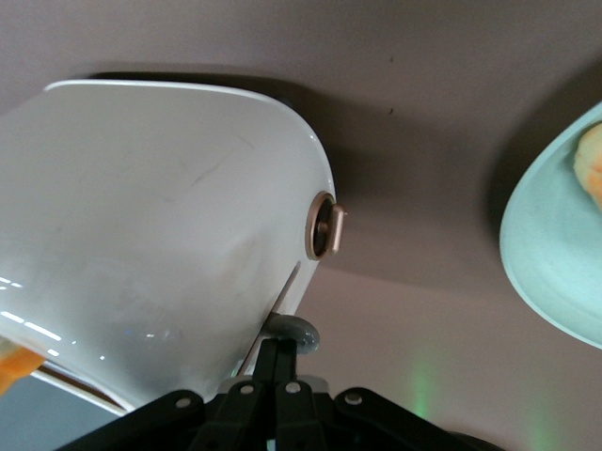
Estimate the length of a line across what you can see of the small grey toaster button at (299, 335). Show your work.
Real size ≈ 2.5 cm
Edge pixels: (267, 320), (318, 344)
Size in pixels = √((318 - 267)² + (344 - 320)²) = 56 px
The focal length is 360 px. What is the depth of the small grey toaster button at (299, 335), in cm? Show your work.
Distance = focal length · real size / size in pixels = 360 · 2.5 / 56 = 16.1 cm
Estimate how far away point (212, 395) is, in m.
0.139
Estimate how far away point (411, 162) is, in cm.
20.5
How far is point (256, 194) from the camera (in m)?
0.160
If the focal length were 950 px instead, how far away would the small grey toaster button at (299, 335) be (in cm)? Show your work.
Distance = focal length · real size / size in pixels = 950 · 2.5 / 56 = 42.4 cm
